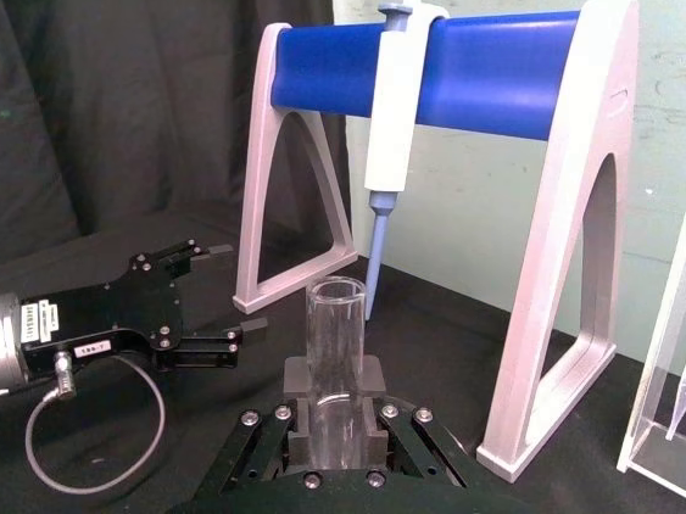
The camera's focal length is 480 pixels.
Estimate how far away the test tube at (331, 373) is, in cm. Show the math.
Real size ≈ 1.5 cm
Edge pixels: (310, 373), (361, 373)
Size in pixels = 361 − 310 = 51 px
Depth = focal length × real size ÷ size in pixels = 480 × 1.5 ÷ 51 = 14.1 cm
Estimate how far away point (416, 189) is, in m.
0.85
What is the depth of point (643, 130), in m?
0.57
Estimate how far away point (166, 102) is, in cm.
72.9
